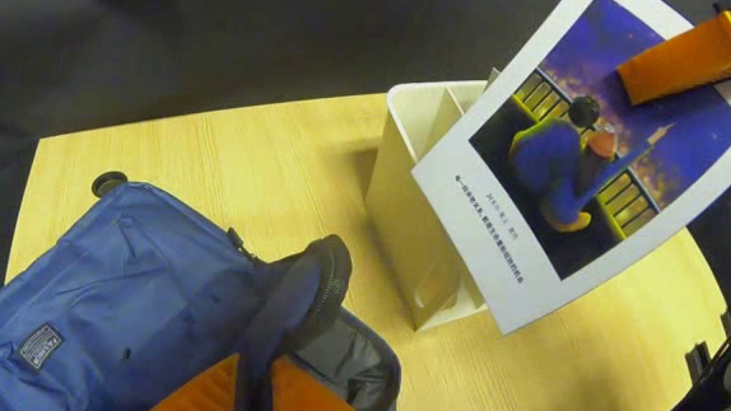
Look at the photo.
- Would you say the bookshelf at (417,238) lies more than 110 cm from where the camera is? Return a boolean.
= False
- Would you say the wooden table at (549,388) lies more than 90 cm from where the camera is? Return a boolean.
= False
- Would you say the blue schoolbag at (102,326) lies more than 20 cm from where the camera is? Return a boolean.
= True
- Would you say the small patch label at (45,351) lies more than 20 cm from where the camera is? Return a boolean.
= True
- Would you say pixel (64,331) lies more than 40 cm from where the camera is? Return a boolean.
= False
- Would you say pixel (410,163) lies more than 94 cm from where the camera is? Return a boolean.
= False
